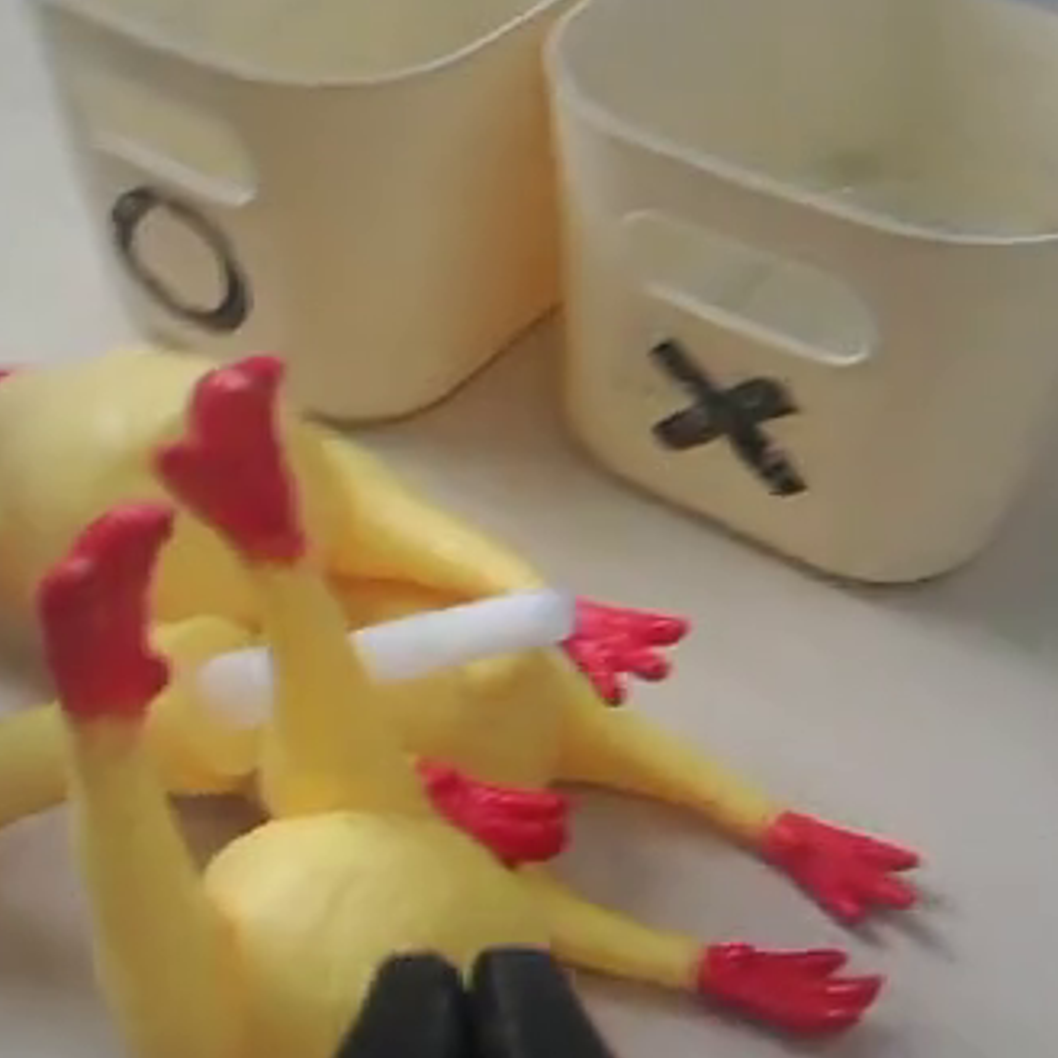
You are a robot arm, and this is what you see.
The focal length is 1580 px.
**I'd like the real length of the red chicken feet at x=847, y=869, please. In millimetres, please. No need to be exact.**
Around 44 millimeters

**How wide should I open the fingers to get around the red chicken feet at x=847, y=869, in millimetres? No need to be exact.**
Around 22 millimeters

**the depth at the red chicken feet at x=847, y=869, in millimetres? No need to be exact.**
Around 435 millimeters

